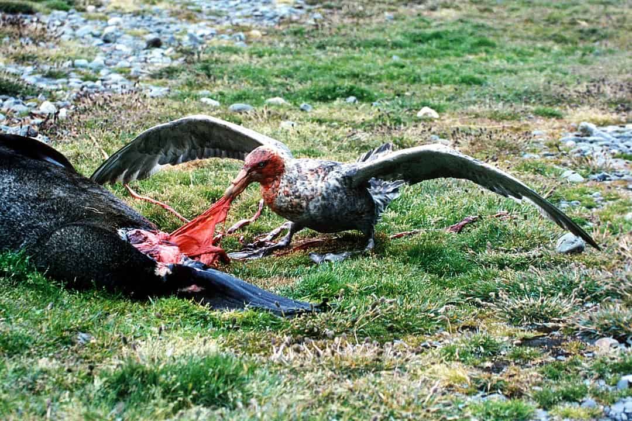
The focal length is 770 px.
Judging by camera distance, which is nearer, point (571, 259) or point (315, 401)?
point (315, 401)

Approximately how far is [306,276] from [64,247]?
1.92 metres

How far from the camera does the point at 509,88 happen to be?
14086mm

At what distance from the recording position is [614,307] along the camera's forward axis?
5.69 meters

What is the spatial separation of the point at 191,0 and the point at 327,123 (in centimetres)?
987

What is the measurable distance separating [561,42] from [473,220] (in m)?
12.3

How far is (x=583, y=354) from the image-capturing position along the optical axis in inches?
204

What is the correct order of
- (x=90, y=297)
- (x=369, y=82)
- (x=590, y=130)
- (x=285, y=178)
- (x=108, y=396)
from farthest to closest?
(x=369, y=82)
(x=590, y=130)
(x=285, y=178)
(x=90, y=297)
(x=108, y=396)

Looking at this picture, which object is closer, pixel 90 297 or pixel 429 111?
pixel 90 297

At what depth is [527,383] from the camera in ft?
15.6

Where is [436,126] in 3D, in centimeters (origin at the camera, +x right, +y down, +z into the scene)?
(181, -127, 1166)

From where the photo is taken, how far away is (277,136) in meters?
10.3

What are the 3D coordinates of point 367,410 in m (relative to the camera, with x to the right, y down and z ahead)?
(0.27, 1.06, 4.13)

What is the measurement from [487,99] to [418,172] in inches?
272

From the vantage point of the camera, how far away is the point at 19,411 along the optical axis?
145 inches

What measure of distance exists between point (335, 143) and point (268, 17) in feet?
29.8

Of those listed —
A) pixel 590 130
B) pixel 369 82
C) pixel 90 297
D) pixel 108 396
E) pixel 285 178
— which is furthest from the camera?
pixel 369 82

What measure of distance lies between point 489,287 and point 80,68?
9.22 meters

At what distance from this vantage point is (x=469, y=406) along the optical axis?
4391mm

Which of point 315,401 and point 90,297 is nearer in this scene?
point 315,401

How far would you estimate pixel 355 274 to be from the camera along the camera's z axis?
6375mm

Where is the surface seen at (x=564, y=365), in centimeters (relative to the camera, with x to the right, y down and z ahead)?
(159, 99, 497)

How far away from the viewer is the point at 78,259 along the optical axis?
5266 mm
